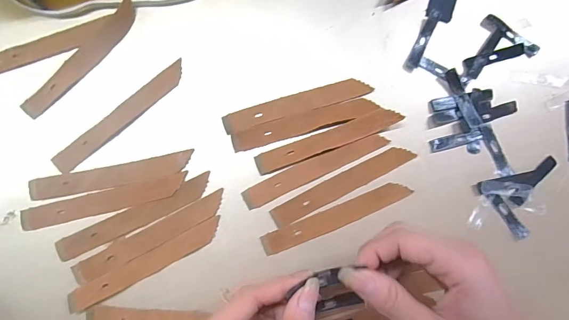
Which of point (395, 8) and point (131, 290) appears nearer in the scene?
point (131, 290)

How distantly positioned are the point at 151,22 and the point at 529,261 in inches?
14.41

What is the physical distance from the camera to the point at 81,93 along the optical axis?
29.1cm

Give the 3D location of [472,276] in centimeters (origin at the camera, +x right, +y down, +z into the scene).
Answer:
(10.5, 6.5, 20.3)

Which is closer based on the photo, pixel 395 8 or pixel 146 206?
pixel 146 206

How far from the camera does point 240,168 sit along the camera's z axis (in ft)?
0.964

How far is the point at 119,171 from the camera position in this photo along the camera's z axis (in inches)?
11.33

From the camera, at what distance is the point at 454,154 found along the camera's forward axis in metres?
0.304

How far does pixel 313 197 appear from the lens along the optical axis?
29.5cm

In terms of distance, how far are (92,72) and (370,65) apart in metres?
0.228

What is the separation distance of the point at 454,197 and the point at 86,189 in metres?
0.293

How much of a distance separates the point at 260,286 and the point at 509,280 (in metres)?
0.207

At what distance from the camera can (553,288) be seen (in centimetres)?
29.6

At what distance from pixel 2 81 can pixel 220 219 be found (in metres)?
0.205

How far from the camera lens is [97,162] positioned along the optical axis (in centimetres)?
28.6

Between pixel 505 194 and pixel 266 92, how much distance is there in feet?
0.702

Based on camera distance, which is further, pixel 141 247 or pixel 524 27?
pixel 524 27

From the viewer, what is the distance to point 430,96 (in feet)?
1.012

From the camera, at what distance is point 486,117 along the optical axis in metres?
0.309

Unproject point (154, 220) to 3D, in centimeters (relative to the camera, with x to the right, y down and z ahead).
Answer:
(-10.2, 4.7, 28.5)

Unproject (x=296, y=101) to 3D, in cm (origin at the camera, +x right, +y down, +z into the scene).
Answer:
(1.0, -4.8, 30.0)
